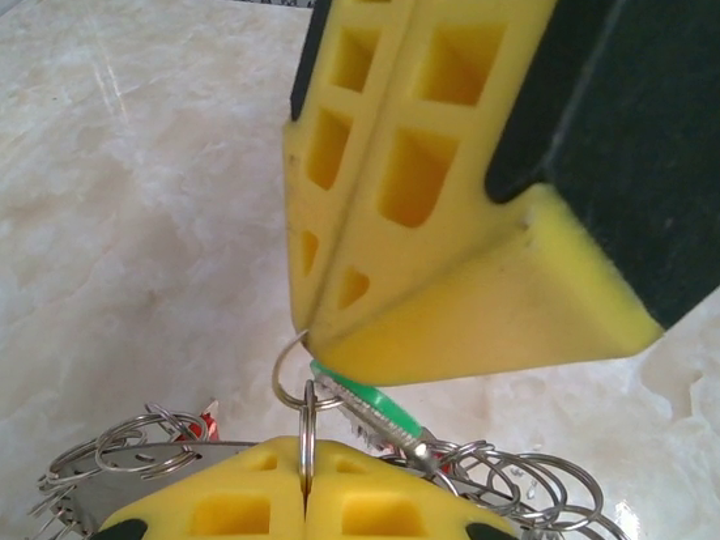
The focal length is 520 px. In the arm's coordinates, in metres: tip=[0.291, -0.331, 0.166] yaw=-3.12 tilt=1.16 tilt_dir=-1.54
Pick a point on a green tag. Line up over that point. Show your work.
Green tag: pixel (374, 407)
Going straight down, the gripper lands at: (306, 467)
Offset right in the image ≈ 0.012 m
Offset up in the image ≈ 0.008 m
Image right, in the arm's axes = (cos(yaw), sin(yaw)) = (cos(-3.12), sin(-3.12)) = (-1.000, -0.022)
Image up, in the arm's axes = (-sin(yaw), cos(yaw)) = (0.022, -1.000)
Move = offset right × image right + offset up × image up = 0.012 × (-1.000, -0.022) + 0.008 × (0.022, -1.000) = (-0.012, -0.008) m
New position = tip + move = (0.291, -0.331) + (-0.012, -0.008) = (0.279, -0.339) m
Length of the move = √((-0.012)² + (-0.008)²) = 0.014 m
Lined up before the move (within 0.02 m)? 0.014 < 0.02, so yes
